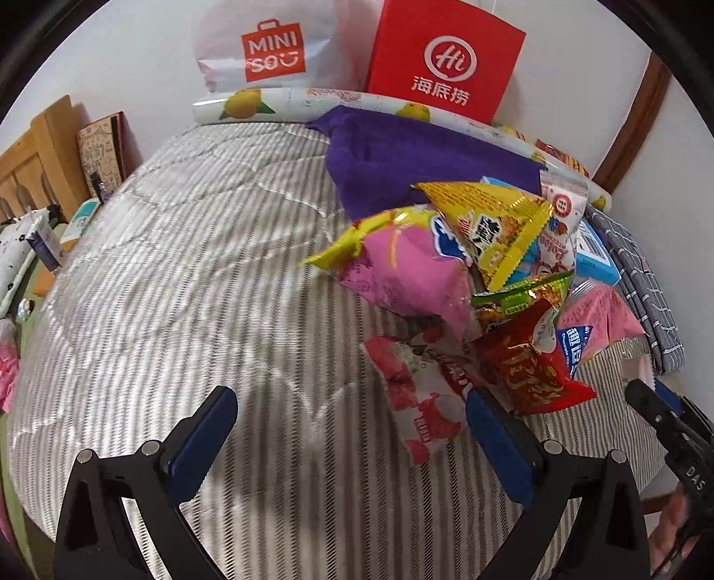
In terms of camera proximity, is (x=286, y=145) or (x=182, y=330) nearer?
(x=182, y=330)

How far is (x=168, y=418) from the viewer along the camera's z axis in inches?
4.06

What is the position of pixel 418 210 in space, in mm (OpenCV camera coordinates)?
(31, -40, 132)

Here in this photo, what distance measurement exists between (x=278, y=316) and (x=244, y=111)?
34.0 centimetres

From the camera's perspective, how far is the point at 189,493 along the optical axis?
5.5 centimetres

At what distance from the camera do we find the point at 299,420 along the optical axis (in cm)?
11.9

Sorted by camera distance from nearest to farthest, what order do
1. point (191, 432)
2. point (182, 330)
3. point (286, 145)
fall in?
point (191, 432)
point (182, 330)
point (286, 145)

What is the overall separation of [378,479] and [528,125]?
28.39 inches

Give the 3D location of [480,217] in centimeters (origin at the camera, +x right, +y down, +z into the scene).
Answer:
(7.6, -4.6, 15.5)

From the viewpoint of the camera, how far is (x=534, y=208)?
0.445 ft

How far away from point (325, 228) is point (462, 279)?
0.399 feet

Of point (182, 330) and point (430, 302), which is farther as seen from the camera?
point (182, 330)

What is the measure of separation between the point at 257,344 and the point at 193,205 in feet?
0.504

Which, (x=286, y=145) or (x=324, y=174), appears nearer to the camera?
(x=324, y=174)

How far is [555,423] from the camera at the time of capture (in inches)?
5.38

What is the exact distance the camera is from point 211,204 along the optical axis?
0.208 meters

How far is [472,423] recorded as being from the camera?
9.8cm

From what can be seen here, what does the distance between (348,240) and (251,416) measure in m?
0.100

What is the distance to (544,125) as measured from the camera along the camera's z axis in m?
0.459

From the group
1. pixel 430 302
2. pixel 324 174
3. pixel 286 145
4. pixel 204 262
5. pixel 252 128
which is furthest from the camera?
pixel 252 128

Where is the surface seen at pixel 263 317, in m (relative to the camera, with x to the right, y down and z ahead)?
(-0.053, 0.015, 0.151)

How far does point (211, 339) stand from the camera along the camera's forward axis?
0.444 feet

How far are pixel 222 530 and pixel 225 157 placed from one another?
0.334 meters
